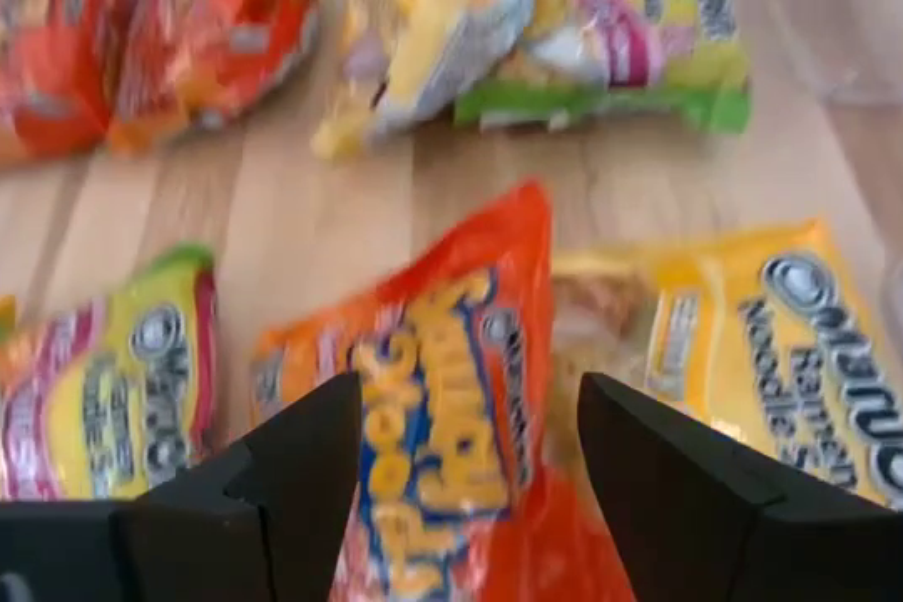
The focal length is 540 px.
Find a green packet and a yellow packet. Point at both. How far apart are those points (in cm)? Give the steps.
Green packet: pixel (500, 102), depth ≈ 23.9 cm
Yellow packet: pixel (726, 323), depth ≈ 15.4 cm
Difference in the image plane ≈ 10.9 cm
Depth difference = 23.9 − 15.4 = 8.5 cm
Straight-line distance = √(difference in the image plane² + depth difference²) = √(10.9² + 8.5²) = 13.8 cm
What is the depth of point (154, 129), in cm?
27.7
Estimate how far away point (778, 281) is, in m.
0.158
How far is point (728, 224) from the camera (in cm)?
20.9
